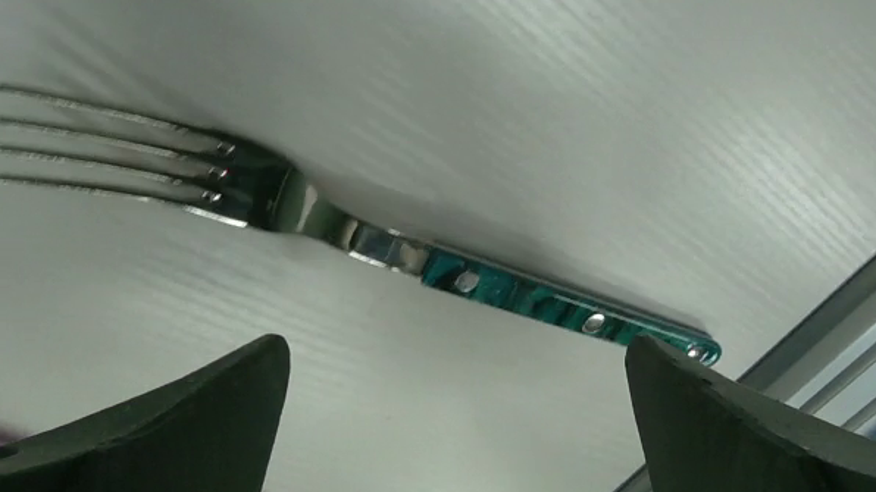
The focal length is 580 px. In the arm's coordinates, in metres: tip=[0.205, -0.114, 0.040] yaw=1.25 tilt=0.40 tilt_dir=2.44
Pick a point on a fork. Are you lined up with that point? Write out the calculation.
Fork: pixel (213, 174)
Where the gripper would land: (445, 302)
Gap right in the picture: about -0.057 m
Gap up in the picture: about 0.039 m
Picture right, in the arm's axes = (cos(yaw), sin(yaw)) = (cos(1.25), sin(1.25)) = (0.315, 0.949)
Picture up, in the arm's axes = (-sin(yaw), cos(yaw)) = (-0.949, 0.315)
Move = gap right * picture right + gap up * picture up = -0.057 * (0.315, 0.949) + 0.039 * (-0.949, 0.315) = (-0.055, -0.042) m
Target = tip + move = (0.205, -0.114) + (-0.055, -0.042) = (0.150, -0.156) m
Length of the move = sqrt((-0.055)^2 + (-0.042)^2) = 0.069 m
Lined up (within 0.02 m)? 0.069 >= 0.02, so no
